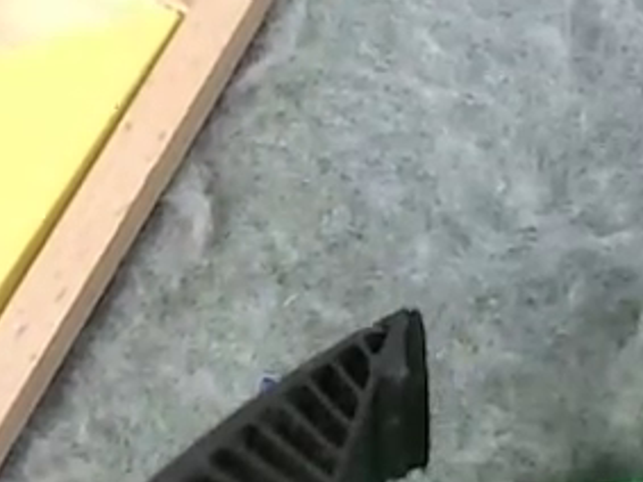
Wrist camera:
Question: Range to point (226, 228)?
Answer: Approximately 20.1 cm.

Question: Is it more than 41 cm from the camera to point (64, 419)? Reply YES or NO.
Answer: NO.

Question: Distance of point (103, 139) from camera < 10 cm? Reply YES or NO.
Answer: NO.

